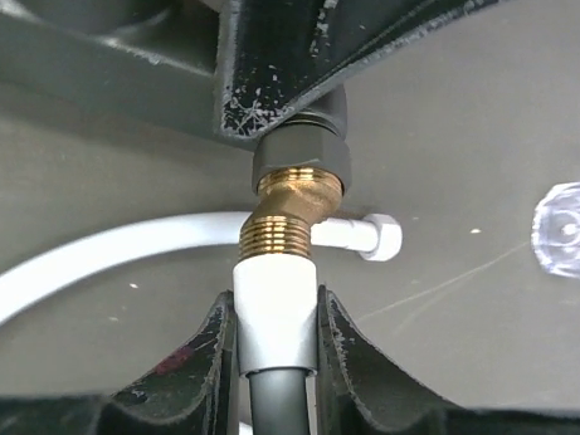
> Could you work out the distance between point (438,361) and point (287,275)? Answer in cm. Digits only.
20.8
> From where this photo was taken, how far away is point (108,223)? Answer in cm. Digits only.
20.3
> Which is the more distant of point (307,358) and point (3,229)?
point (3,229)
> How far does the camera sit from point (287,275)? Answer in cm. Digits only.
12.5
> Depth of point (438,361) from the viewer? Answer in cm. Digits only.
29.7
> Who's farther from the camera here, point (368,166) or point (282,321)?
point (368,166)
> Work out how far point (307,358) is from point (368,166). Answer in cm. Digits only.
16.7
> Distance between point (3,229) and point (282,321) please
Answer in cm. Digits only.
12.5
